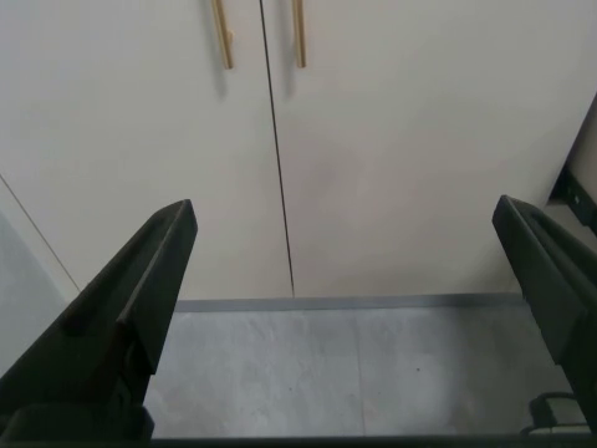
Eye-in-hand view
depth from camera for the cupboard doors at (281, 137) I'd estimate 51.9 centimetres.
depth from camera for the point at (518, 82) I'd estimate 46.0 centimetres.
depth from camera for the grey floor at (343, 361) I'd estimate 76.3 centimetres.
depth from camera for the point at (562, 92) I'd estimate 46.5 centimetres.
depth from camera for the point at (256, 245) I'd estimate 65.4 centimetres.
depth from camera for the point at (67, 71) I'd estimate 47.3 centimetres.
